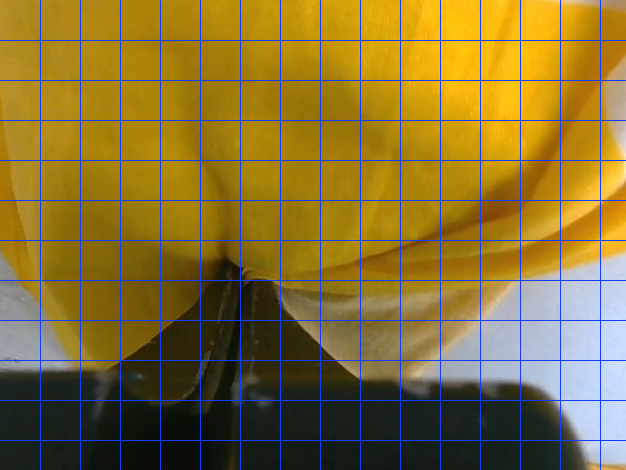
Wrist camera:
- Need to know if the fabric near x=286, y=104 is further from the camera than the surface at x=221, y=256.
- No
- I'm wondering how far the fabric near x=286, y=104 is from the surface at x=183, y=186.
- 1.2 inches
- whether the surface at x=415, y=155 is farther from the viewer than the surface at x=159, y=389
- Yes
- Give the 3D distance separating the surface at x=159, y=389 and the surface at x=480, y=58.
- 3.1 inches
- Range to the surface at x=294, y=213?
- 4.8 inches
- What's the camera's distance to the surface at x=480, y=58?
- 4.0 inches
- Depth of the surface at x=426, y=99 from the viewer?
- 4.0 inches
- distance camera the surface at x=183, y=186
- 4.7 inches
